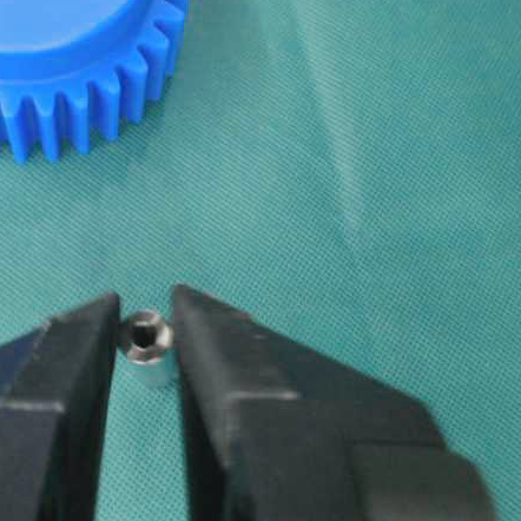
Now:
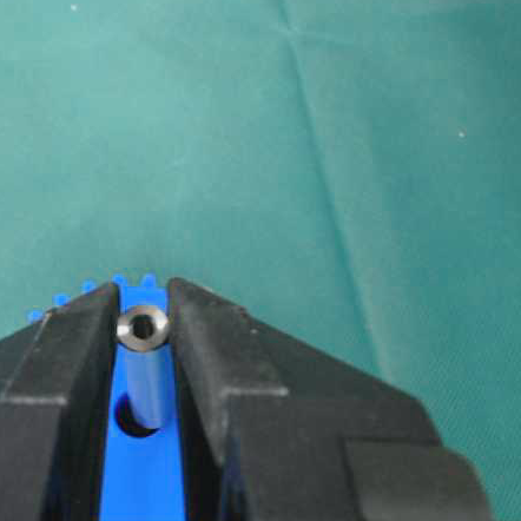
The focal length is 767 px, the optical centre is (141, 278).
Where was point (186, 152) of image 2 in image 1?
out of view
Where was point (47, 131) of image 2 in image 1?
out of view
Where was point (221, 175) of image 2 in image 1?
out of view
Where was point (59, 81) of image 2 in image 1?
out of view
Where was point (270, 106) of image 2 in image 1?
out of view
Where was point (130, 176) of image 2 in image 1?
out of view
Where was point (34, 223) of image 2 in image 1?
out of view
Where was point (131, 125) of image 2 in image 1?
out of view
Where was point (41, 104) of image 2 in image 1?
out of view
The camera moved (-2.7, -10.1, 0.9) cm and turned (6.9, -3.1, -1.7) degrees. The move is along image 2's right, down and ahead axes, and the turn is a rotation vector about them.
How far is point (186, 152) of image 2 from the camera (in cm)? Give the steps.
Same point in image 1: out of view, so can't triangulate
Estimated depth ≈ 22.5 cm
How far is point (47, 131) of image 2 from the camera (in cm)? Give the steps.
Same point in image 1: out of view, so can't triangulate
Estimated depth ≈ 22.7 cm
